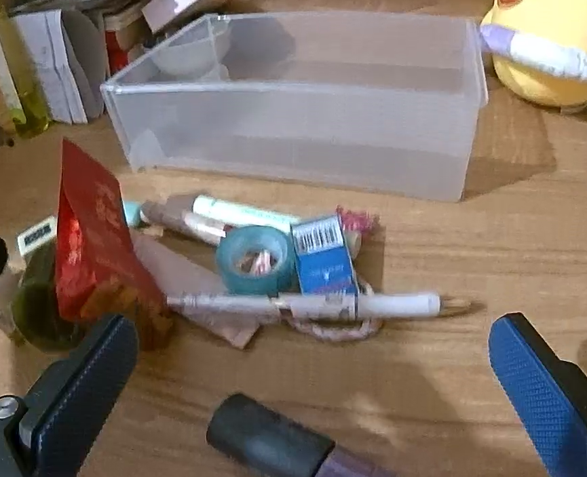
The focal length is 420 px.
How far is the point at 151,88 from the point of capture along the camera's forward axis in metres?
0.257

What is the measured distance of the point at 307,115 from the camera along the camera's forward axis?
0.780 ft

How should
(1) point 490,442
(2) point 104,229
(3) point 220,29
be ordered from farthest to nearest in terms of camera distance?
(3) point 220,29, (2) point 104,229, (1) point 490,442

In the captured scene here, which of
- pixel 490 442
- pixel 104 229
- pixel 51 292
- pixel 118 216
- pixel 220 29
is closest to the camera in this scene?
pixel 490 442

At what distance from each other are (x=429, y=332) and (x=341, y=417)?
0.059 metres

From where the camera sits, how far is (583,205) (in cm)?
23.0

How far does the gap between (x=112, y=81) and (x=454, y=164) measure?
0.244 m

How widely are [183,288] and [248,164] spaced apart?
108mm

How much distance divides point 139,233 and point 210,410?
0.118m

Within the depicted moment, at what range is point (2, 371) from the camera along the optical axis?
19.4 centimetres

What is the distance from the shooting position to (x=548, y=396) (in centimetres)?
7.3

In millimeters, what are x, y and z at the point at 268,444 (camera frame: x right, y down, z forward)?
(-9, 74, 137)

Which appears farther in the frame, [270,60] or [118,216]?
[270,60]

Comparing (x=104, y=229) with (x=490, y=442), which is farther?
(x=104, y=229)

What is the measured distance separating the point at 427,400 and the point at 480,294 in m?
0.066

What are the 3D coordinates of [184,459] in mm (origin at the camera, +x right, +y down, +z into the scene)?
(-47, 96, 159)

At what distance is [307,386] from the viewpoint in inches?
7.04

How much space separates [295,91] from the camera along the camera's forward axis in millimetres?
227

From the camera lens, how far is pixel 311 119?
239mm

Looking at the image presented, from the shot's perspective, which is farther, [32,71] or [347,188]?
[32,71]

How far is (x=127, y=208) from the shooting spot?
0.891ft

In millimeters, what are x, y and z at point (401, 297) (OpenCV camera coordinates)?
(49, 28, 188)

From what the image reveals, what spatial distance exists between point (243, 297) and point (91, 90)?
0.331m
